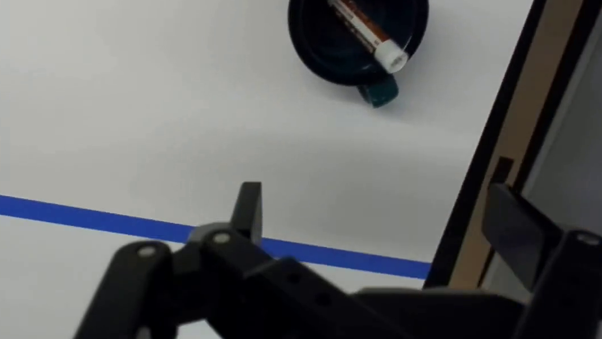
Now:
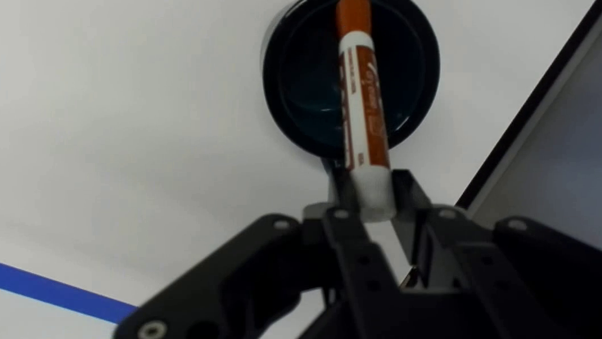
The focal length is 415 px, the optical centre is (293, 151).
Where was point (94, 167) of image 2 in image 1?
[195, 129]
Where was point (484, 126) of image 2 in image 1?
[507, 8]
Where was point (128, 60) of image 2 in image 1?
[198, 39]
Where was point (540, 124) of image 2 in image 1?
out of view
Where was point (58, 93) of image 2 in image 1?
[157, 79]
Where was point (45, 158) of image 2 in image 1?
[161, 131]
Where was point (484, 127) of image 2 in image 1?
[508, 9]
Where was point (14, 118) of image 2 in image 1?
[133, 106]
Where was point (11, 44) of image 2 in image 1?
[117, 52]
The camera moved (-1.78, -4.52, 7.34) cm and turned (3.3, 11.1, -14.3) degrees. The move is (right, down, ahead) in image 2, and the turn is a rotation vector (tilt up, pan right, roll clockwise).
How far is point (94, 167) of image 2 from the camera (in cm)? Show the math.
Match in image 1: (195, 129)
Lens distortion: small
Corrected for the turn = (195, 129) rotated by (-3.3, -11.1, 14.3) degrees = (112, 117)
Disparity in y = 117 − 167 = -50 px
Pixels from centre = 117 − 151 = -34 px
Depth = (focal length × move down − pixels from centre × move ahead) ÷ disparity = (415 × (-4.52) − (-34) × 7.34) ÷ (-50) = (-1875.8 − (-249.56)) ÷ (-50) = -1626.24 ÷ (-50) = 32.5 cm
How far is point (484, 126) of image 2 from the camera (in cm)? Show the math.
Match in image 1: (507, 8)
Lens distortion: small
Corrected for the turn = (507, 8) rotated by (-3.3, -11.1, 14.3) degrees = (434, 86)
Disparity in x = 434 − 484 = -50 px
Pixels from centre = 434 − 293 = 141 px
Depth = (focal length × move right − pixels from centre × move ahead) ÷ disparity = (415 × (-1.78) − 141 × 7.34) ÷ (-50) = (-738.7 − 1034.94) ÷ (-50) = -1773.64 ÷ (-50) = 35.5 cm
